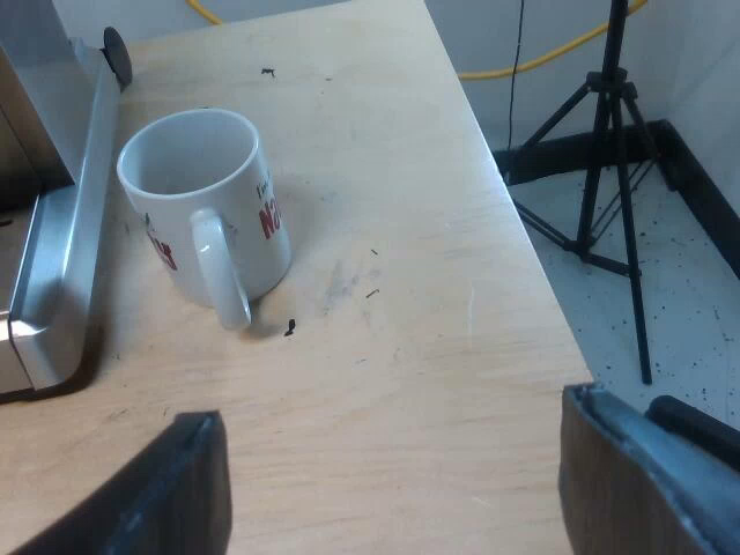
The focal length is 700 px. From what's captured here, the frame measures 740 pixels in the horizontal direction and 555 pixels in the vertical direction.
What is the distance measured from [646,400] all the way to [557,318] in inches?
34.44

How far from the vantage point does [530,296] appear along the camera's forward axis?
43.2 cm

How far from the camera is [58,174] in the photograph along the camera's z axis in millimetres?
459

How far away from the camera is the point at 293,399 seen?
0.400 m

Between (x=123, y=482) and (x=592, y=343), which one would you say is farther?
(x=592, y=343)

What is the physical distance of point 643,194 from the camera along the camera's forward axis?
1528 millimetres

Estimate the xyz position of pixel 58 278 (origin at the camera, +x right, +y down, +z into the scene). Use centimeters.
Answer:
(-18.6, -0.7, 41.0)

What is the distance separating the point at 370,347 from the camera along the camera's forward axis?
0.419 metres

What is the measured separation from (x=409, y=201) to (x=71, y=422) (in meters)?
0.259

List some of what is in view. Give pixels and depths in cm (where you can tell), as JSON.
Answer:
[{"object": "tripod", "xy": [607, 139]}, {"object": "white mug", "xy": [208, 208], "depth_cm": 38.9}]

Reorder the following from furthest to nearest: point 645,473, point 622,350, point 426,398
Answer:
point 622,350, point 426,398, point 645,473

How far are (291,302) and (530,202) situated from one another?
1153mm

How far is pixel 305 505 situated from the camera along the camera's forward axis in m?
0.358

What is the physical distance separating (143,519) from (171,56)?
25.73 inches

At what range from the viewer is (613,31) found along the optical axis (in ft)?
3.460

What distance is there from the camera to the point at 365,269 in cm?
46.1

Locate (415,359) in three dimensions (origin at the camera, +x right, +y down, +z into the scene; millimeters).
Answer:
(20, 40, 410)
